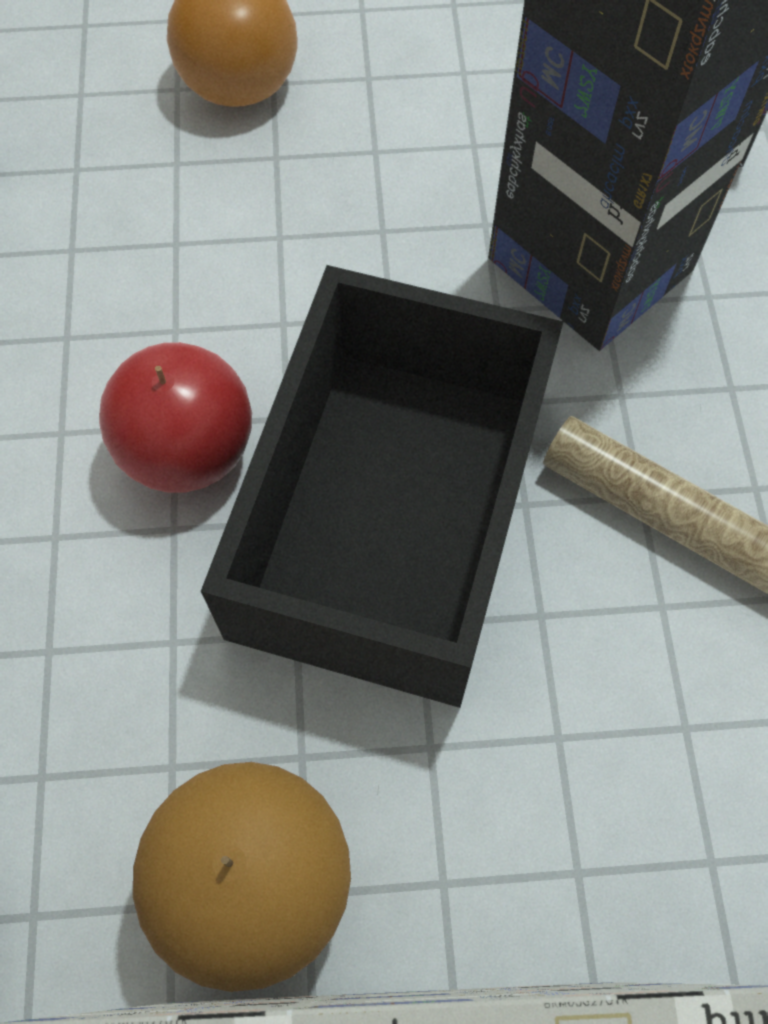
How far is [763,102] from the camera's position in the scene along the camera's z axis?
41.4 centimetres

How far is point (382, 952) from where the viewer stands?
0.391m

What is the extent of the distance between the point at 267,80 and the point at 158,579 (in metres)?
0.264

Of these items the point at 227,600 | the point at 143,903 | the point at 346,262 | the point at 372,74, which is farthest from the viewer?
the point at 372,74

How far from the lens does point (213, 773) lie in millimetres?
365

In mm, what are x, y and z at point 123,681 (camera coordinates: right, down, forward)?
(-108, 70, 433)

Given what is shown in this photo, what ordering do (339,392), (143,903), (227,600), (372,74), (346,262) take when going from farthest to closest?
(372,74) > (346,262) > (339,392) > (227,600) > (143,903)

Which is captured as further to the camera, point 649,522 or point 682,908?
point 649,522

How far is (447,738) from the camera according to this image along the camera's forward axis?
1.389 ft

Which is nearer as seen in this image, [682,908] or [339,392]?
[682,908]

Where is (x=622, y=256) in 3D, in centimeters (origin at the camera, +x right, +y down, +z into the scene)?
(10.0, -10.7, 43.6)

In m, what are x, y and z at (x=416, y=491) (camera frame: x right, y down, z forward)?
(0.014, -0.009, 0.465)

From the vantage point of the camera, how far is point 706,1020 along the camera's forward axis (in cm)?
20.2

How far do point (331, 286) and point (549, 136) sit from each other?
4.22 inches

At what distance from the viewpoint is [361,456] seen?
472 millimetres

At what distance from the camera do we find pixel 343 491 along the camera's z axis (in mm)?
465

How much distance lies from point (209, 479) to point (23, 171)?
0.736ft

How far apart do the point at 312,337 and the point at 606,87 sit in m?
0.147

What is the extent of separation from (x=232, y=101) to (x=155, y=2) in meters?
0.109

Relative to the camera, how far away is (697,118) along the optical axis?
14.78 inches

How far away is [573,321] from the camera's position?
498mm

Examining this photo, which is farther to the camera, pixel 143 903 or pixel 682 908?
pixel 682 908

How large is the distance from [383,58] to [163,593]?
32.6 cm
